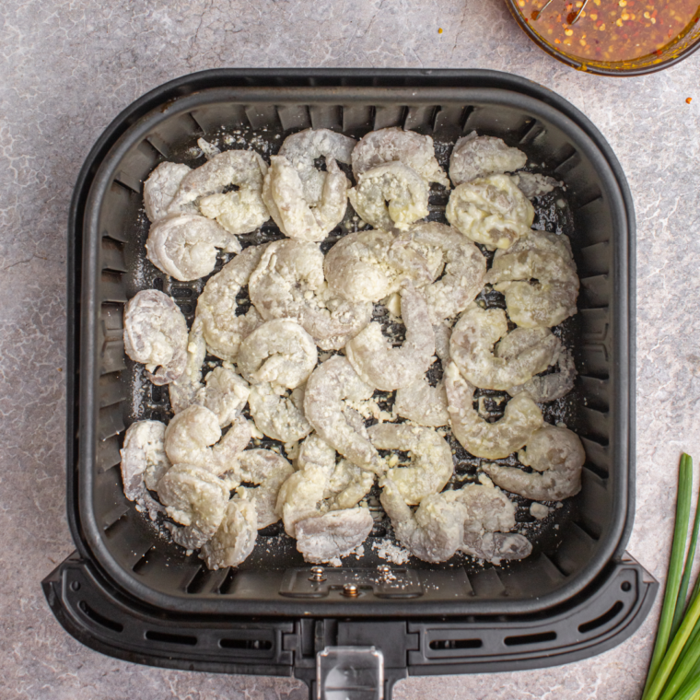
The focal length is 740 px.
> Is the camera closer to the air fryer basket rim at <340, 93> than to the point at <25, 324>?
yes
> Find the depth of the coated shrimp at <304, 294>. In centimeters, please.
around 33.1 centimeters
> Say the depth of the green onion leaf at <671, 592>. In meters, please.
around 0.339 meters
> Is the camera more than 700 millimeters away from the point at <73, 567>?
no
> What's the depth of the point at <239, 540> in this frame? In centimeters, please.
around 31.8 centimeters
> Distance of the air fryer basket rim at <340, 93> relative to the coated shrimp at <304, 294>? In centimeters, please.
around 8.6 centimeters
